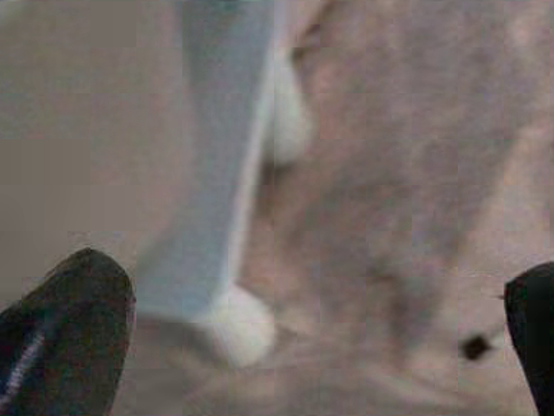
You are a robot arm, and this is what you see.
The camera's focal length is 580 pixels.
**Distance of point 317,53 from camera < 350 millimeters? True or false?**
False.

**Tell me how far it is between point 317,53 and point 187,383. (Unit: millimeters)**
451 millimeters.

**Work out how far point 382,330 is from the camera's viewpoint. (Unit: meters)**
0.666 meters.

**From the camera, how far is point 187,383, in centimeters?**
65.3 centimeters.

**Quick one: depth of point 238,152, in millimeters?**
426 millimeters.

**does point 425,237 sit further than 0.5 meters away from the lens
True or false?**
True.

